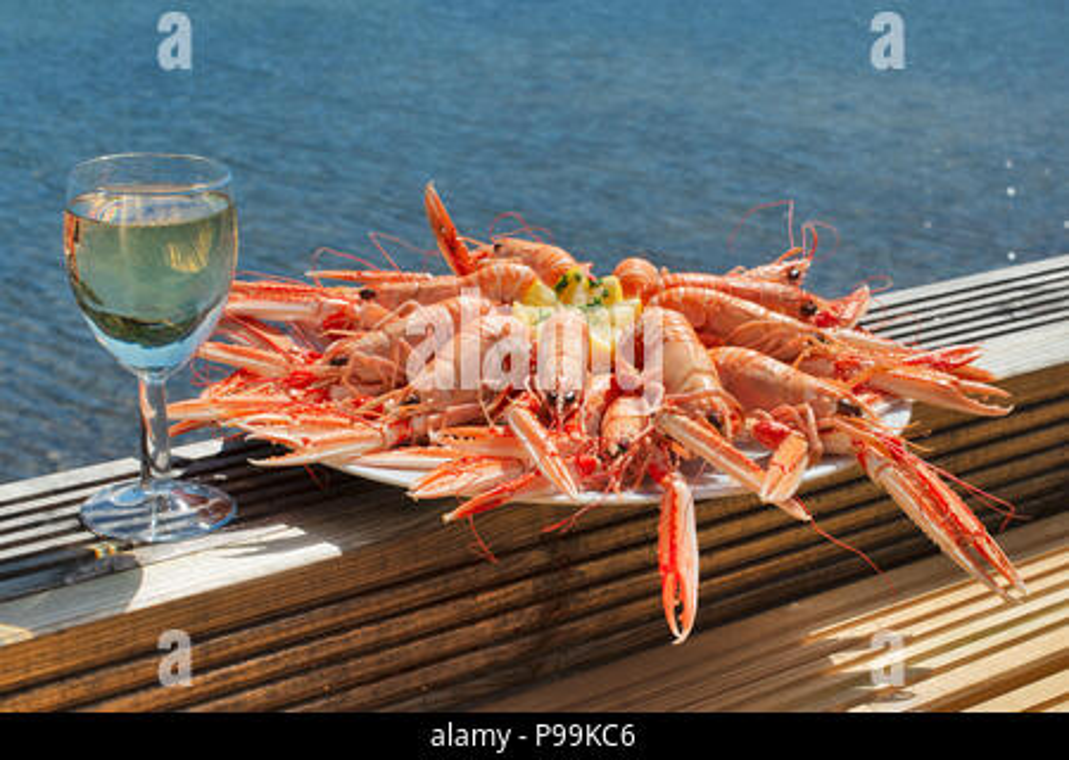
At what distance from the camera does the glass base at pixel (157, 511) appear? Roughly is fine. 0.95 metres
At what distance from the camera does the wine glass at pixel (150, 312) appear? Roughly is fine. 0.89 metres
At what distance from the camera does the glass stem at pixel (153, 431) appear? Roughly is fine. 0.94 metres
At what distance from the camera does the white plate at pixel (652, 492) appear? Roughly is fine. 0.94 metres
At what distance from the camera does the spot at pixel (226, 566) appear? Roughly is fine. 0.92 metres
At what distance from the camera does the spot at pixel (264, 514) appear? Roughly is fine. 0.97 metres
